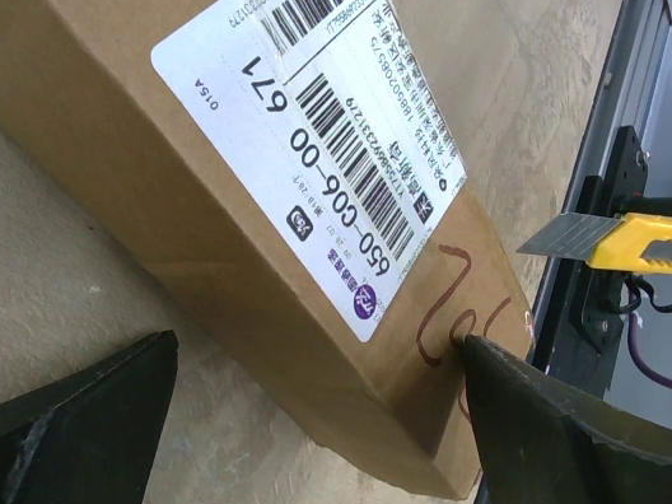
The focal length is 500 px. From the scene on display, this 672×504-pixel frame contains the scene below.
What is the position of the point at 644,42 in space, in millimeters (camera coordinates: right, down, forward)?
(309, -210, 491)

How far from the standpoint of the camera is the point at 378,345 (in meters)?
0.118

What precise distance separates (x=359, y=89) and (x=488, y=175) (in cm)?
19.8

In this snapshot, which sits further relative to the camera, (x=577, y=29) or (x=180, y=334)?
(x=577, y=29)

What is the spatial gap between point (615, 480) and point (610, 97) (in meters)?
0.467

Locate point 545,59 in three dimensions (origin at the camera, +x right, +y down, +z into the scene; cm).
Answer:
(14.6, -13.4, 34.4)

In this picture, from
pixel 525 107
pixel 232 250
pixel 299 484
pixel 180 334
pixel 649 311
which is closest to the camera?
pixel 232 250

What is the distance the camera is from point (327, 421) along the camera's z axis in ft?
0.521

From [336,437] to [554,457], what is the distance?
9.7 cm

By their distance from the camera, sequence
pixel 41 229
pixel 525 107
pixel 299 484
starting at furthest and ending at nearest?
pixel 525 107 > pixel 299 484 > pixel 41 229

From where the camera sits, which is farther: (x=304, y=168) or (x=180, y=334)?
(x=180, y=334)

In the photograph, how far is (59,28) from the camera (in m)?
0.075

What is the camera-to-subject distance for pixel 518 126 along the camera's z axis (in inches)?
12.50

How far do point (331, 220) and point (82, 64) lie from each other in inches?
2.12

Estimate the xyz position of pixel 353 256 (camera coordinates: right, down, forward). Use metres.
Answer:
(0.004, 0.001, 0.113)

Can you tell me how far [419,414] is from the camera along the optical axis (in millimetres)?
130

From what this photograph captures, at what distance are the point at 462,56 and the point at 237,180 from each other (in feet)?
0.720

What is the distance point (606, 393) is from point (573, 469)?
1.362 ft

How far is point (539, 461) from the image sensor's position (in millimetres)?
89

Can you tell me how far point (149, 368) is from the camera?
4.96 inches

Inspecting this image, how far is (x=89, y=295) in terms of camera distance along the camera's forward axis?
0.142 metres

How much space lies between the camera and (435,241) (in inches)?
5.27

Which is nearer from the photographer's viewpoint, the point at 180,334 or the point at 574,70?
the point at 180,334
